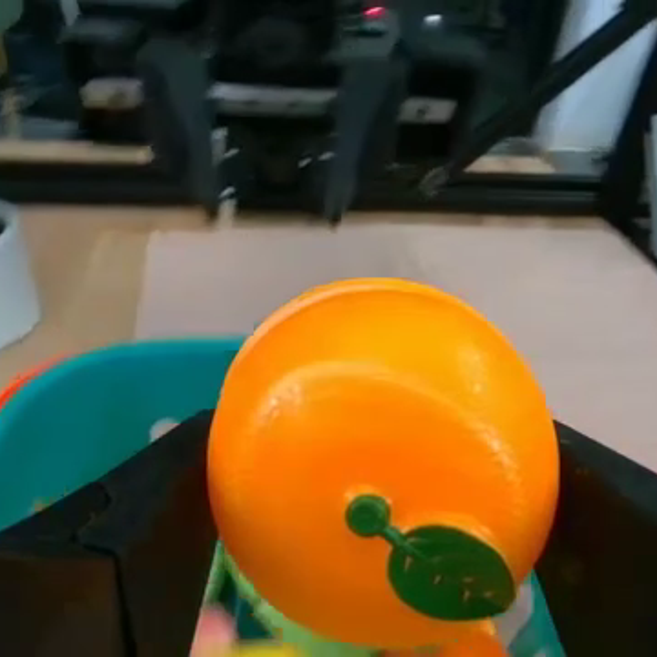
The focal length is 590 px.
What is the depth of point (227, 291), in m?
0.47
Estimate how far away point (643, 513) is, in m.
0.07
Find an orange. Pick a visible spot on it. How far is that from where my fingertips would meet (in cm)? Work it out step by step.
Where the fingertips would meet: at (372, 439), depth ≈ 11.0 cm
Orange: at (380, 462), depth ≈ 7.6 cm
Ahead = object depth − fingertip depth = 7.6 − 11.0 = -3.4 cm
Right of the fingertips ≈ -0.2 cm
Down from the fingertips ≈ -0.3 cm
Total distance = √(ahead² + right² + down²) = √((-3.4)² + (-0.2)² + (-0.3)²) = 3.4 cm
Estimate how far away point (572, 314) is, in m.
0.48
